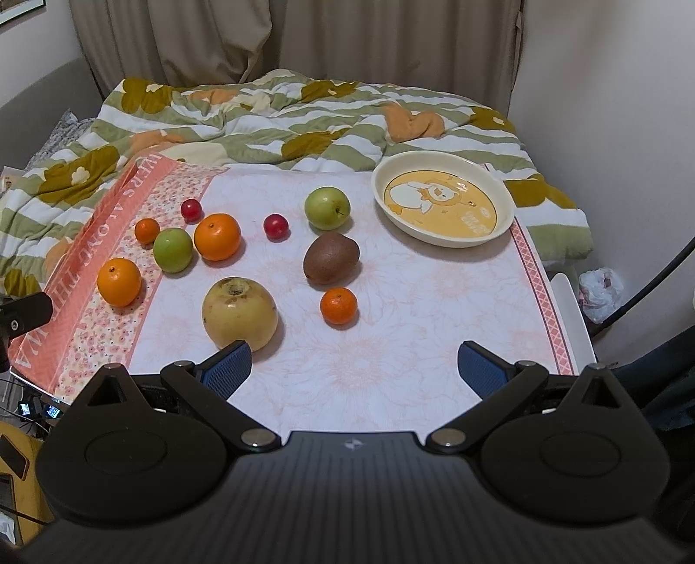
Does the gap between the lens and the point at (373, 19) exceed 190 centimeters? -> Nope
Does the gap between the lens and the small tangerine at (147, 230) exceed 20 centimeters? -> Yep
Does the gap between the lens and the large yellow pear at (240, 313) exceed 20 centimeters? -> Yep
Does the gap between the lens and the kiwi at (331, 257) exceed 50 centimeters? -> Nope
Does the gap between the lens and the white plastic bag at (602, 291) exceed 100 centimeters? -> Nope
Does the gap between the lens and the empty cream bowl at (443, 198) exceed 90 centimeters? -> Nope
